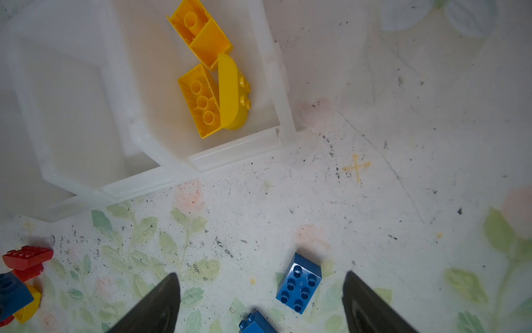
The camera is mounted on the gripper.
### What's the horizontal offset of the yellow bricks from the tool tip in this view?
Just about 54 millimetres left.

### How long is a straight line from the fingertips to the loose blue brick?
Distance is 123 millimetres.

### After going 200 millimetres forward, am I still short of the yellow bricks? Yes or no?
no

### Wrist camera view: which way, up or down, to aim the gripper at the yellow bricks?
Up in the wrist-cam view.

